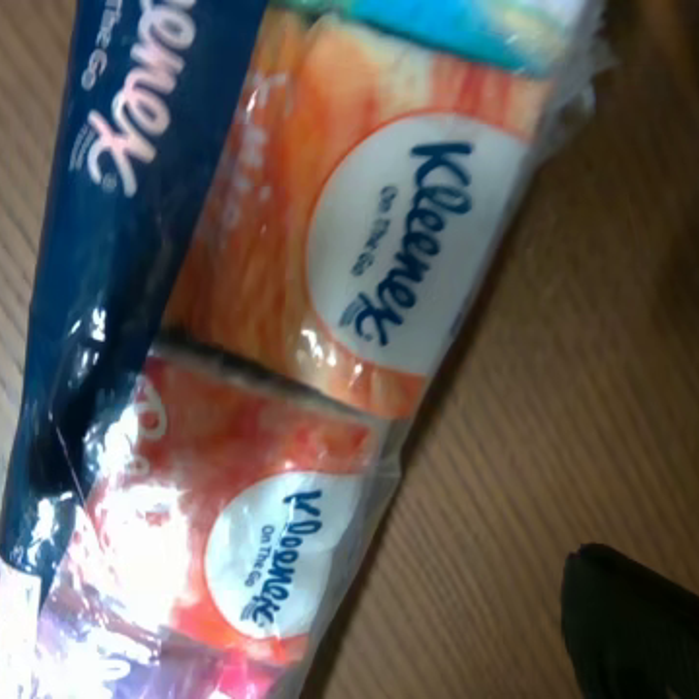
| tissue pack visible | yes |
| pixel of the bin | bin not visible |
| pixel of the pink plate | not in this picture |
